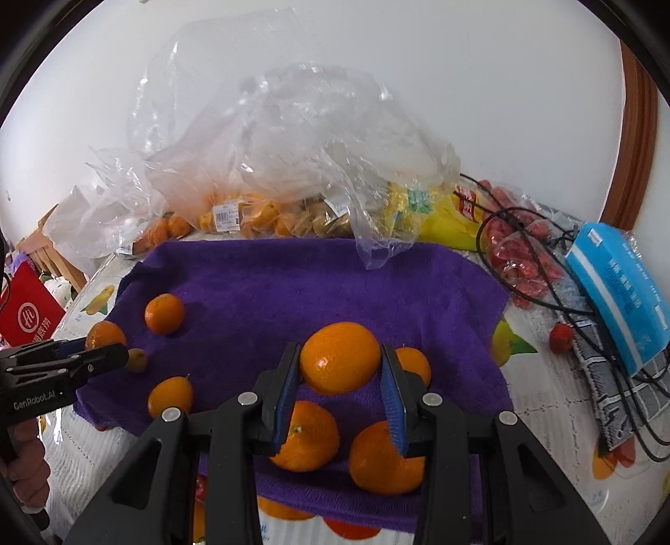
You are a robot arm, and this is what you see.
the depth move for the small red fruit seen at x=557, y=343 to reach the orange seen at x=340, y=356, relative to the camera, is closer
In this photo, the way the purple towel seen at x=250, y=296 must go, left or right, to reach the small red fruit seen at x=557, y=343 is right.
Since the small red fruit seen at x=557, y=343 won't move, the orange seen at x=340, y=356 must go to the right in the image to meet it.
